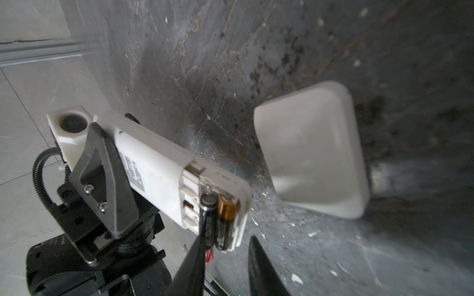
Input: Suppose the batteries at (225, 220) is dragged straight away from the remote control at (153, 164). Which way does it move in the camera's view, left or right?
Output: Right
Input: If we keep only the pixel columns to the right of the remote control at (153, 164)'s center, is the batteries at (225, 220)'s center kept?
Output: Yes
